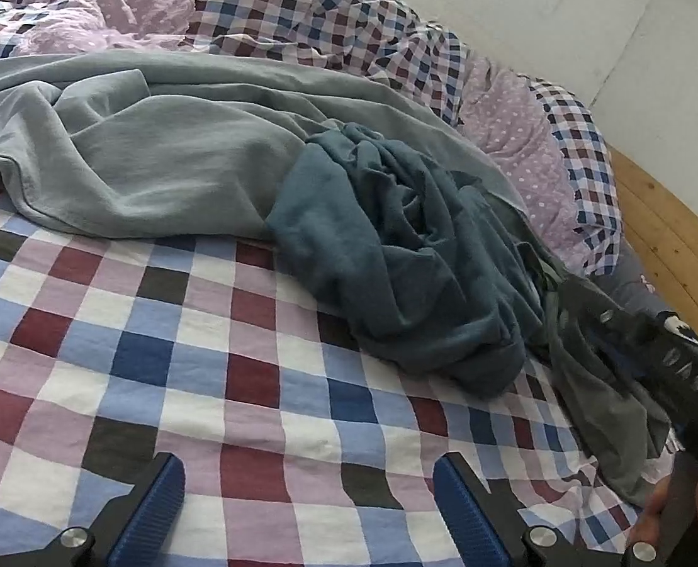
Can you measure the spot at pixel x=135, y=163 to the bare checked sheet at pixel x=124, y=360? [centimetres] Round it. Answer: 15 centimetres
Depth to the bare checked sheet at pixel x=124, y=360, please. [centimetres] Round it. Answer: 14 centimetres
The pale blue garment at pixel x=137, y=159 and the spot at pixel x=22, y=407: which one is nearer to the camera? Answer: The spot at pixel x=22, y=407
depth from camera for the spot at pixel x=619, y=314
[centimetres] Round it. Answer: 30 centimetres
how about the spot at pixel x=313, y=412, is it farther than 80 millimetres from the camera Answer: Yep
